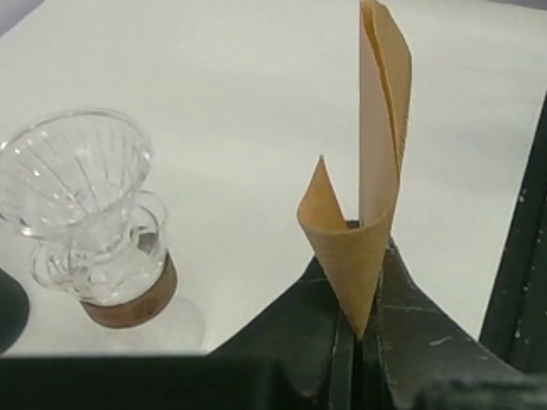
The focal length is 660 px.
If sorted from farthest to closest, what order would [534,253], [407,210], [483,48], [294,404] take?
[483,48] → [407,210] → [534,253] → [294,404]

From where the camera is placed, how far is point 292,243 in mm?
627

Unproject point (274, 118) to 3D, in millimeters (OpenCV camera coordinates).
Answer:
(2, -97, 744)

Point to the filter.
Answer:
[380, 117]

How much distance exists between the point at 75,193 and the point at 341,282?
37.6 cm

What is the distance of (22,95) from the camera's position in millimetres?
828

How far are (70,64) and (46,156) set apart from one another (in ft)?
1.481

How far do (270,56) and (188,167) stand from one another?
0.657 ft

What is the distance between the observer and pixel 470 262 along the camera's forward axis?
58.6 cm

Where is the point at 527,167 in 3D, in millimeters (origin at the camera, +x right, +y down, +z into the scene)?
(259, -37, 647)

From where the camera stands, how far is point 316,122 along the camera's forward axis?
73.0cm

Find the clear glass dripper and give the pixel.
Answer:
(76, 189)

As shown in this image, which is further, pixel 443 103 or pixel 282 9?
pixel 282 9

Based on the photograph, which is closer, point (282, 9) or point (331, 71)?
point (331, 71)

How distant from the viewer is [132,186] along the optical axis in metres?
0.419

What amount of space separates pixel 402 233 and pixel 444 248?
42 millimetres

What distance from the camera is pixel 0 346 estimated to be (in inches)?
23.29

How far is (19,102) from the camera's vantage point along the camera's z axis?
82.1cm

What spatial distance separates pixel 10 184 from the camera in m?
0.430
